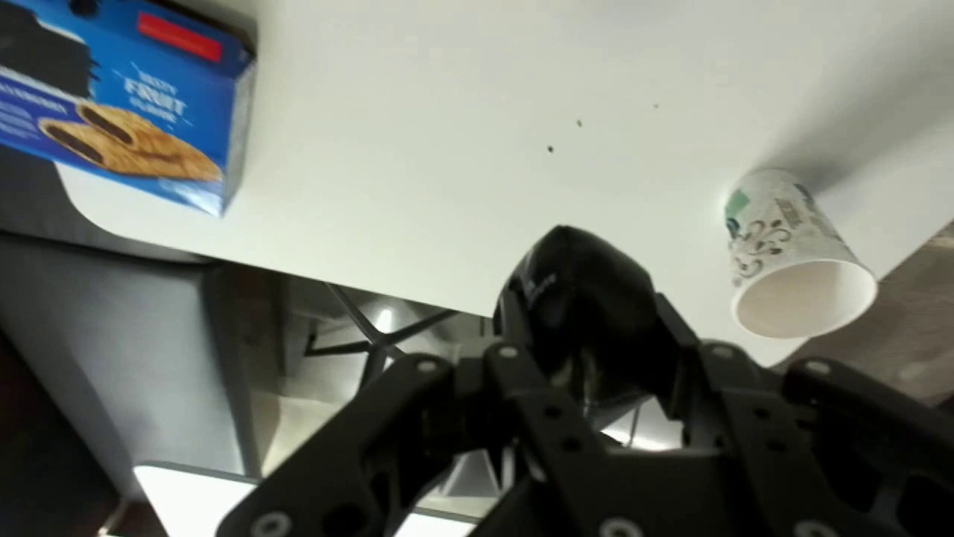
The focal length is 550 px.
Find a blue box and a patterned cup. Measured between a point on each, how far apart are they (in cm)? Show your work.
Blue box: at (146, 107), depth: about 37.4 cm
Patterned cup: at (779, 236), depth: about 37.7 cm
Gap across the image: about 44.3 cm
Depth gap = 37.7 - 37.4 = 0.3 cm
Distance = sqrt(gap across the image^2 + depth gap^2) = sqrt(44.3^2 + 0.3^2) = 44.3 cm
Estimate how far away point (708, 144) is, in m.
0.422
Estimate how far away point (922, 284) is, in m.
1.629
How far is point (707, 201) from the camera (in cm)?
46.3
